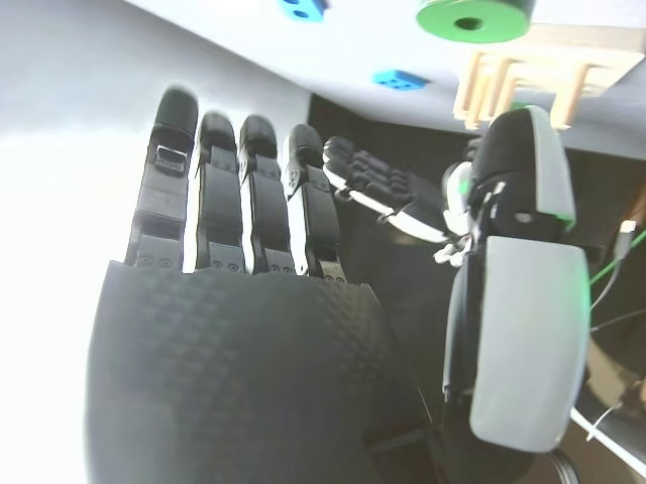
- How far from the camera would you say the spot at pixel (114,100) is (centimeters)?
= 32.5
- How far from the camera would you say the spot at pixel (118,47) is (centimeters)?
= 31.2
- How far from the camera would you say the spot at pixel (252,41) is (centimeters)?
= 35.0
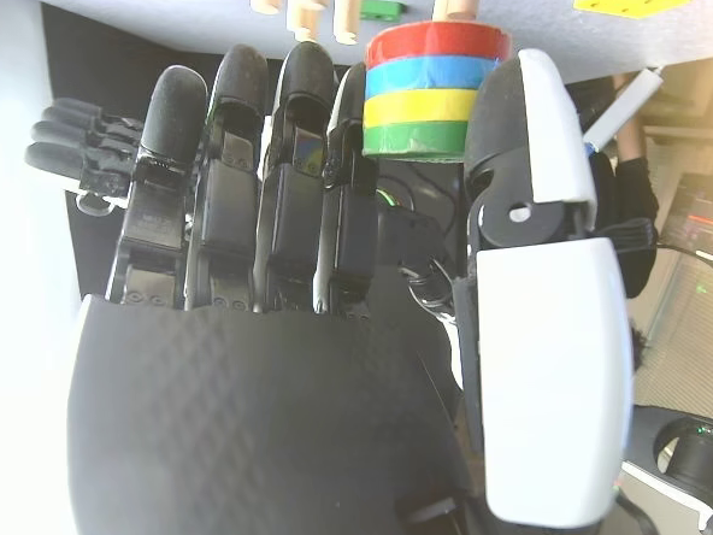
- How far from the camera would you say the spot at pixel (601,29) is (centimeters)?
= 32.0
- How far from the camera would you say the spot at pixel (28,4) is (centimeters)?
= 38.9
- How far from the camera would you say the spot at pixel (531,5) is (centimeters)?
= 28.2
